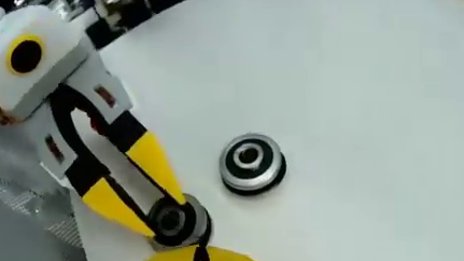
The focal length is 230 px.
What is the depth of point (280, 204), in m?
0.134
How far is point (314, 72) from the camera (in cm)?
20.3
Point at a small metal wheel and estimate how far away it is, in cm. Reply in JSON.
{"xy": [253, 166], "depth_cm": 13.5}
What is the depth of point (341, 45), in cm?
21.9
